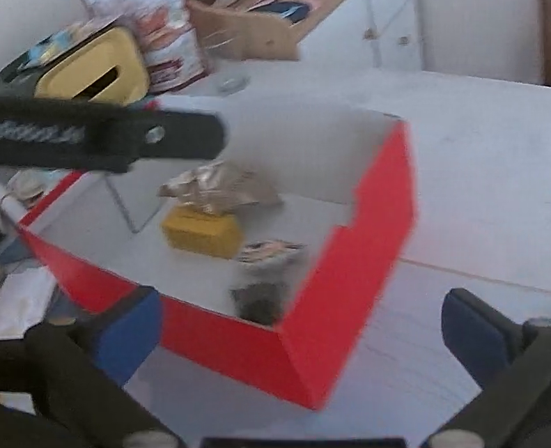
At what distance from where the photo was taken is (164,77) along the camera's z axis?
0.76 m

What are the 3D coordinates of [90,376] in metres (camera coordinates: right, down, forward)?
(-0.029, 0.024, 0.075)

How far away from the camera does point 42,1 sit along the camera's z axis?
0.74 metres

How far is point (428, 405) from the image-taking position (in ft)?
1.10

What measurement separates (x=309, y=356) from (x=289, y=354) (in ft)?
0.09

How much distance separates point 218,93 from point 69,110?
632 mm

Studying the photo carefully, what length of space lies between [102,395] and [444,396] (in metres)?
0.32

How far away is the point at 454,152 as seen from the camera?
20.31 inches

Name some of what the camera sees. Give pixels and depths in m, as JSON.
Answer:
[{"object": "small round cup", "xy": [268, 253], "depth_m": 0.427}, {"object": "crumpled foil packet", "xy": [219, 187], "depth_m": 0.465}, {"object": "yellow block", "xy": [202, 233], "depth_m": 0.472}]

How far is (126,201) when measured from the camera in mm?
524

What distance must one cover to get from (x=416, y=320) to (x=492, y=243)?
101 mm

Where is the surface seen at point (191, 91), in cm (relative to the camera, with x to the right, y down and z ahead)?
(-12.8, -19.8, 76.1)

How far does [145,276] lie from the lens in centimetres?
49.6

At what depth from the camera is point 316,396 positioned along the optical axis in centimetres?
34.3

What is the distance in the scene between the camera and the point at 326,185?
488 millimetres

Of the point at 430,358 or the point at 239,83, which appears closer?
the point at 430,358

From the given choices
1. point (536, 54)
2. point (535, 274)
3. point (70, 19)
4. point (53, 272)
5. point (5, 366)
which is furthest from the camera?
point (536, 54)

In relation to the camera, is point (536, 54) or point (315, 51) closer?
point (315, 51)
